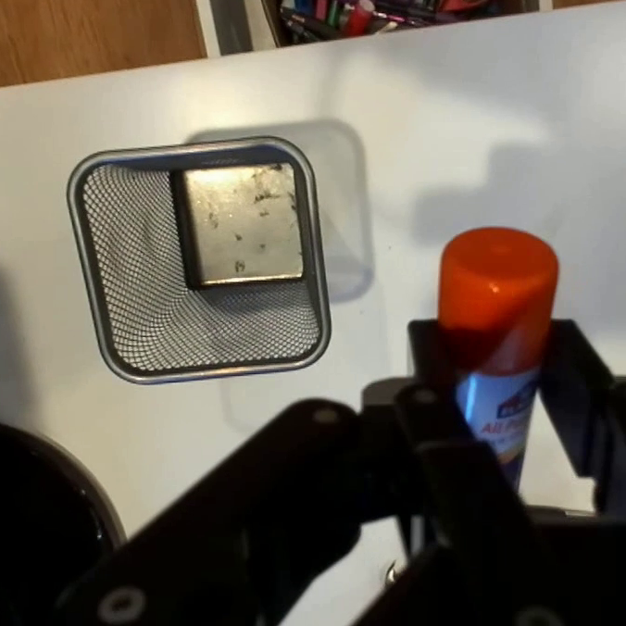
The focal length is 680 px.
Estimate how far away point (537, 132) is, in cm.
38.0
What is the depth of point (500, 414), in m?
0.165
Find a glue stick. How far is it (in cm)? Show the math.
Location: (497, 277)
Endpoints: (447, 346), (540, 362)
Size in the image = √((540 - 447)² + (362 - 346)²) = 94 px
Real size ≈ 2.2 cm
Depth = focal length × real size / size in the image = 680 × 2.2 / 94 = 15.9 cm
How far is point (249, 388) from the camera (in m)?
0.414
